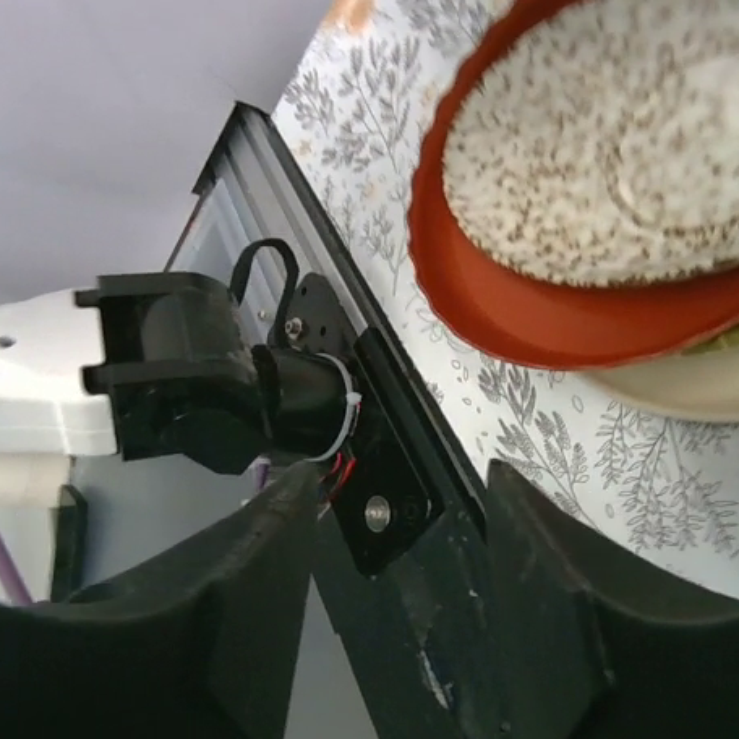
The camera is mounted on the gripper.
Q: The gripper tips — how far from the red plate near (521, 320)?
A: Around 116 mm to the red plate near (521, 320).
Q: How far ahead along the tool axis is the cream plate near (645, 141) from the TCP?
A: That'd be 134 mm.
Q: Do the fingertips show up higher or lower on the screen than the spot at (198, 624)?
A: In the image, the fingertips appear higher than the spot at (198, 624).
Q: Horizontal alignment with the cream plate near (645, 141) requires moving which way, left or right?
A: Right, that's it.
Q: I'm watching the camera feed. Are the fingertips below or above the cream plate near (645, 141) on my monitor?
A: In the 2D image, the fingertips are below the cream plate near (645, 141).
